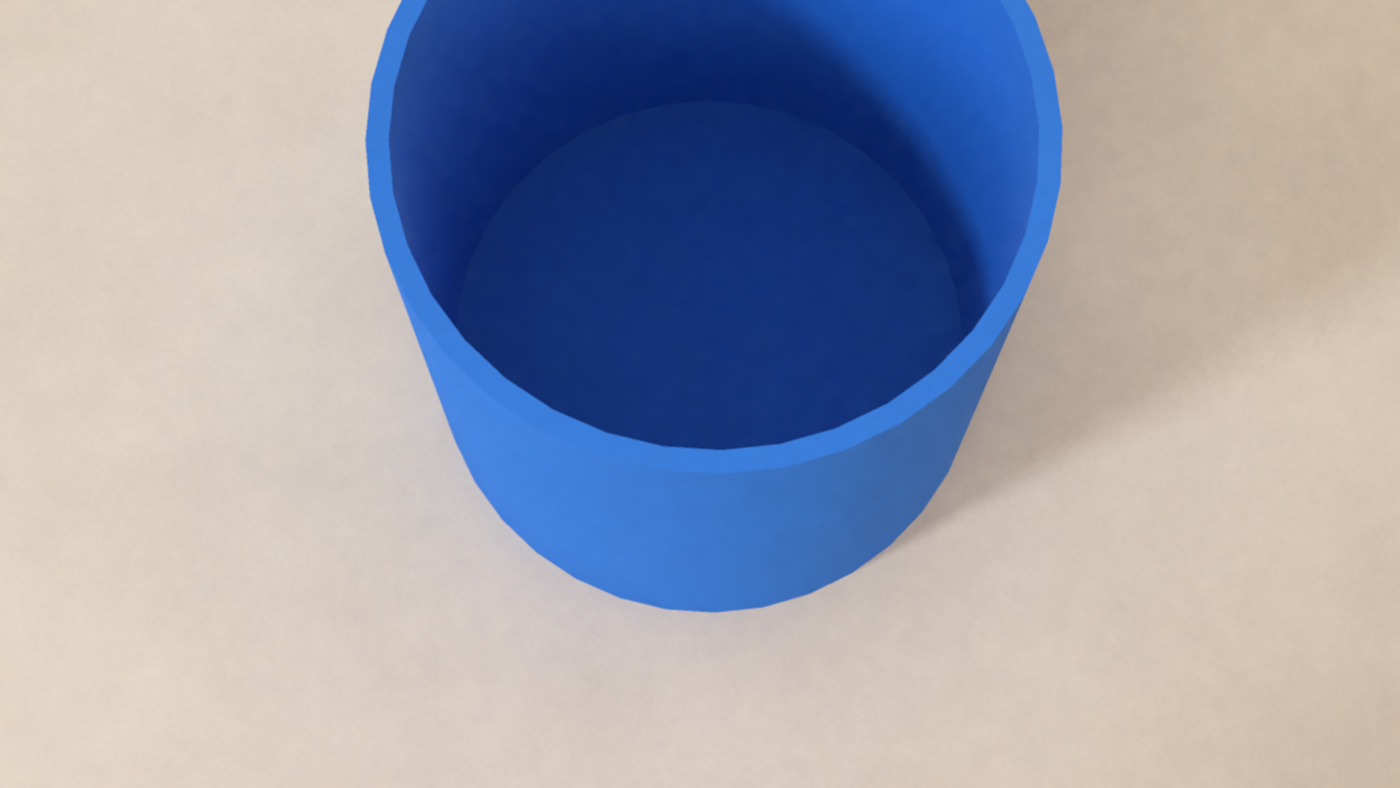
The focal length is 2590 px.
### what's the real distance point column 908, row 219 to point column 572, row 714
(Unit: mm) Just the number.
99

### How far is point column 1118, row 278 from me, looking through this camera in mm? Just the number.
433

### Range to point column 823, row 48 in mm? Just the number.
403

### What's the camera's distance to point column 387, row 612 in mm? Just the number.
418

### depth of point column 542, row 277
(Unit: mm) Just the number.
428

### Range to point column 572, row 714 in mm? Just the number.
414

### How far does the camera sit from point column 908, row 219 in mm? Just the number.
431

